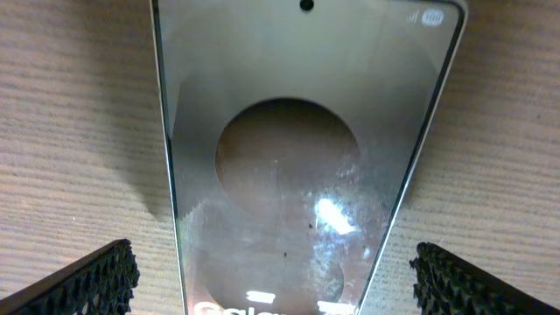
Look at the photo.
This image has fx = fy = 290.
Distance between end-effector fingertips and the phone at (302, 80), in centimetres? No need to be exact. ~6cm
